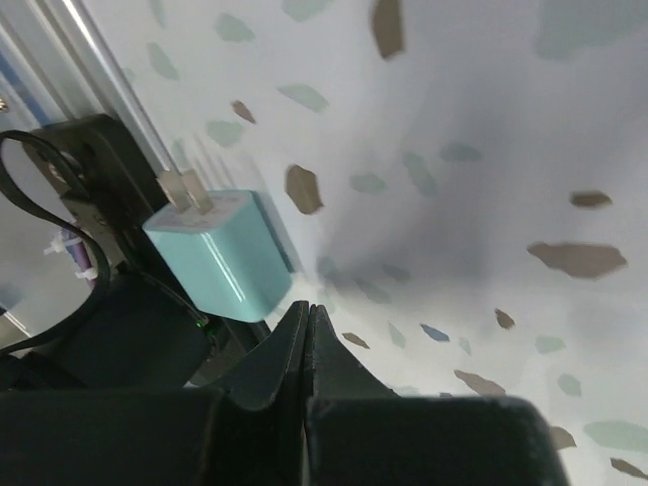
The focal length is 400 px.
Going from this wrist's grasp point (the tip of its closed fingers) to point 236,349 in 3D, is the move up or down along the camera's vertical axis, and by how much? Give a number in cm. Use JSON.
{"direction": "down", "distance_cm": 3.5}

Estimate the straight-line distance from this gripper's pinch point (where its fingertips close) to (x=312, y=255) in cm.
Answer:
2.1

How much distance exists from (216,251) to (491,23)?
0.099 m

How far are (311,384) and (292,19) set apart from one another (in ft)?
0.273

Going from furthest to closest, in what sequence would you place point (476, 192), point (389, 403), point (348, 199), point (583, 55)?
point (348, 199), point (476, 192), point (583, 55), point (389, 403)

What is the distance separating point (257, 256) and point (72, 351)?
90mm

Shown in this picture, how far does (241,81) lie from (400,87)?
1.88 inches

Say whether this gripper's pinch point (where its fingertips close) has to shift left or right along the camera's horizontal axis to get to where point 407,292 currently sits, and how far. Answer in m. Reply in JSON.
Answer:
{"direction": "right", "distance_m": 0.035}

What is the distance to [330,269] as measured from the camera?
0.149 m

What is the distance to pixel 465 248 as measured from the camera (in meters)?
0.113

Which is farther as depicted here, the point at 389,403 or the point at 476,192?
the point at 476,192

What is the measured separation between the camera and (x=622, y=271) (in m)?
0.095

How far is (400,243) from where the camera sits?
0.407ft

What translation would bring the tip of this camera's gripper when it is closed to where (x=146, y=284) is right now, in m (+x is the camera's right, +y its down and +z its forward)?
(-0.077, -0.007, 0.032)

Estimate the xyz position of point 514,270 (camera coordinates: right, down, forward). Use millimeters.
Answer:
(52, 7, 110)

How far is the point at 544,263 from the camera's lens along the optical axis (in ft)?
0.342

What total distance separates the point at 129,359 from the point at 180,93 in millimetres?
108

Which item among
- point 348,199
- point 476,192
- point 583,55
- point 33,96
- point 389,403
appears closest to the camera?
point 389,403

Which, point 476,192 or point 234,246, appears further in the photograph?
point 234,246

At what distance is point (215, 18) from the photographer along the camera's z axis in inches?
4.08

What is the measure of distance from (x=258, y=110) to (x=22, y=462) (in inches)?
4.09

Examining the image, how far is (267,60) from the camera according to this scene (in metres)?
0.104

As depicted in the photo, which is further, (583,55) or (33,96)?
(33,96)

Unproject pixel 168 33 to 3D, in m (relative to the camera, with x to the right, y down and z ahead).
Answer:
(-0.047, -0.062, 0.114)

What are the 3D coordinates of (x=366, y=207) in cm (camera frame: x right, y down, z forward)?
(1.1, -1.2, 12.1)

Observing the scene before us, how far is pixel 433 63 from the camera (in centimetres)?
8.5

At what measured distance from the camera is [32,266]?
33.2 cm
